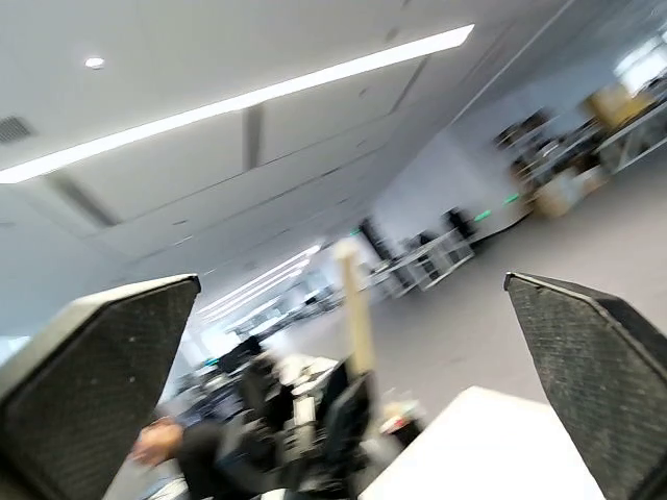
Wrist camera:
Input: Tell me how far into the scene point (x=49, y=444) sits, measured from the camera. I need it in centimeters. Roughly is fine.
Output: The camera is 5 centimeters from point (x=49, y=444).
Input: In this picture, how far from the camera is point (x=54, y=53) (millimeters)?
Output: Its depth is about 1478 millimeters.
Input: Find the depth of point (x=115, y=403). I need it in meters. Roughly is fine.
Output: 0.06 meters.
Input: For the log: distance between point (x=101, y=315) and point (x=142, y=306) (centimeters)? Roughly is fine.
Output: About 1 centimeter.
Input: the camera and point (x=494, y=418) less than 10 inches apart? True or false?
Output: false
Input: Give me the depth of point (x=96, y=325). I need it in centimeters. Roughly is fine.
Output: Around 6 centimeters.
